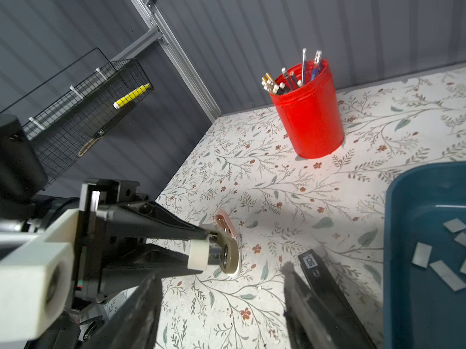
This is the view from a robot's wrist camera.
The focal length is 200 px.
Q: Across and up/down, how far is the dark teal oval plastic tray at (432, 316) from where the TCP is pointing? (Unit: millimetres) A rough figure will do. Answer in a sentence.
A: For the TCP to aim directly at the dark teal oval plastic tray at (432, 316), the required in-plane correction is 214 millimetres right and 126 millimetres down.
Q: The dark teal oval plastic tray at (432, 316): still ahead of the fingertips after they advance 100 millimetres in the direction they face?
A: no
